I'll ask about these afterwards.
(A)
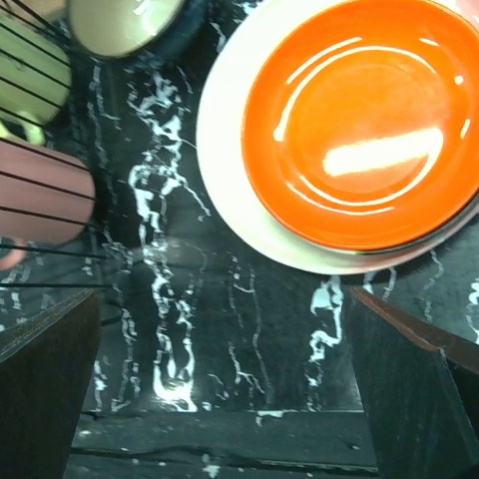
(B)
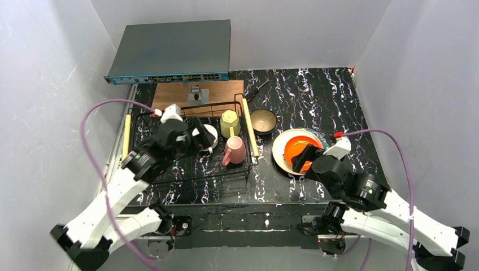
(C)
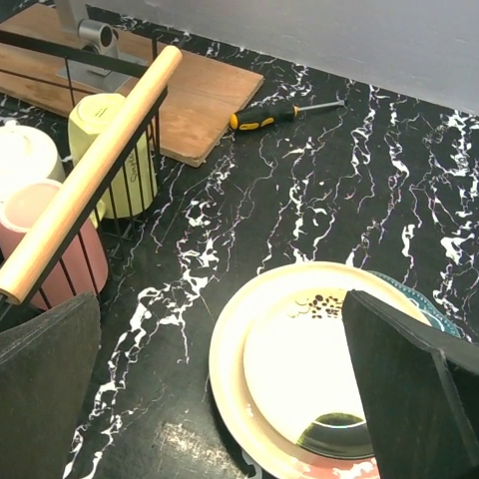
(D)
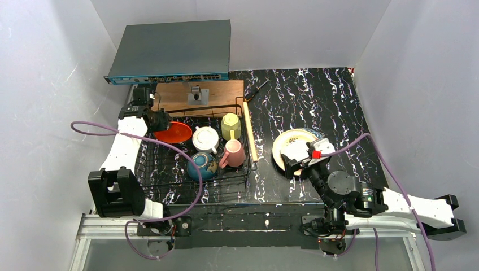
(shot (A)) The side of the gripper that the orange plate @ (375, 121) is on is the right.
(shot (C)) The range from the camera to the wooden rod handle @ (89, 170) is 27.2 cm.
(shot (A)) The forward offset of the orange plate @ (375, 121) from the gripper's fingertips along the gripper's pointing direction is 14.3 cm.
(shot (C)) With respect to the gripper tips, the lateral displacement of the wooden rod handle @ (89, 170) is 8.4 cm to the left.
